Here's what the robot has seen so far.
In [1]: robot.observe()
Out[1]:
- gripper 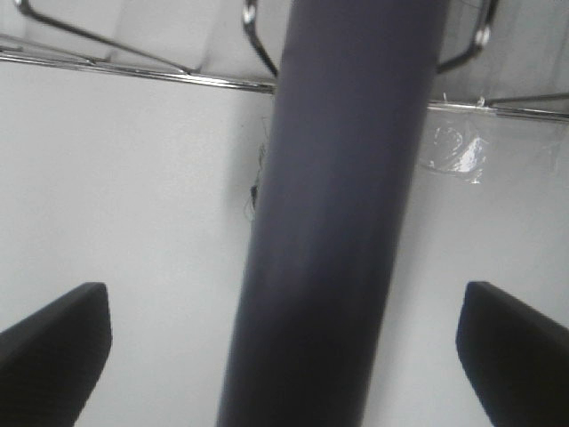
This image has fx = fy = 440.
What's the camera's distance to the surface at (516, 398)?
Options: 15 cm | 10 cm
10 cm
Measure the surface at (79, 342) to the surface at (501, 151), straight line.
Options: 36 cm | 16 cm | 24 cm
16 cm
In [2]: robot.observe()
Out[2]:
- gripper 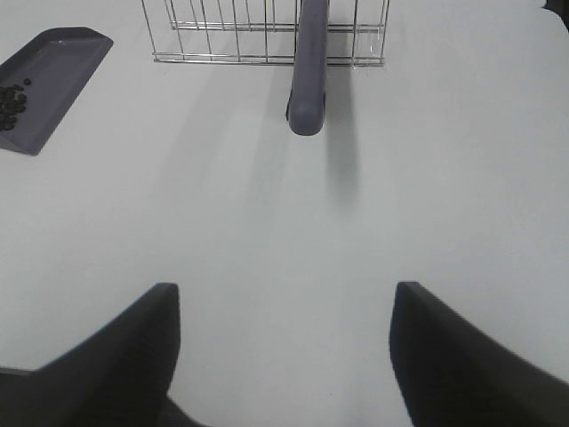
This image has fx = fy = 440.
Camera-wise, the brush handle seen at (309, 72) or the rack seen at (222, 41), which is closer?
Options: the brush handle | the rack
the brush handle
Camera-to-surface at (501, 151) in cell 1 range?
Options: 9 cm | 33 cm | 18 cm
18 cm
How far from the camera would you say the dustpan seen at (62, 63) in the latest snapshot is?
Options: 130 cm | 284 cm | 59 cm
59 cm
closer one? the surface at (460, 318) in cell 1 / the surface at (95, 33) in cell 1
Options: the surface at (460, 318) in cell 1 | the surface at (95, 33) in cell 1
the surface at (460, 318) in cell 1
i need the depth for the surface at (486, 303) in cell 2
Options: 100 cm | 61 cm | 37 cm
37 cm
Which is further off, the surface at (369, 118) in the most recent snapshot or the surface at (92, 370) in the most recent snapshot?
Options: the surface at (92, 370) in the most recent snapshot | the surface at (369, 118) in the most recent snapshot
the surface at (369, 118) in the most recent snapshot
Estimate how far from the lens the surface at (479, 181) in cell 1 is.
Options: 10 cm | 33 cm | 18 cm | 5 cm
18 cm
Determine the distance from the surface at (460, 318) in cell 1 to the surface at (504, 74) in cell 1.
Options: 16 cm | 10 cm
10 cm
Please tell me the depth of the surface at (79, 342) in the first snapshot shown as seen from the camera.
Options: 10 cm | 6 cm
10 cm
